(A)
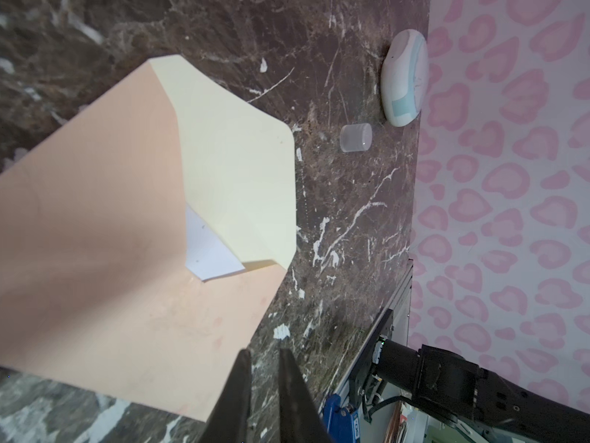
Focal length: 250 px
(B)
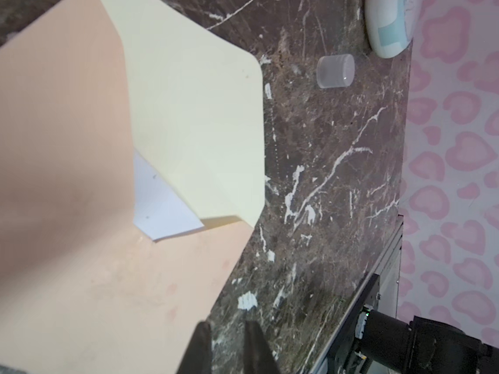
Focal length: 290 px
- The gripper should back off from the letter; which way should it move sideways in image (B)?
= right
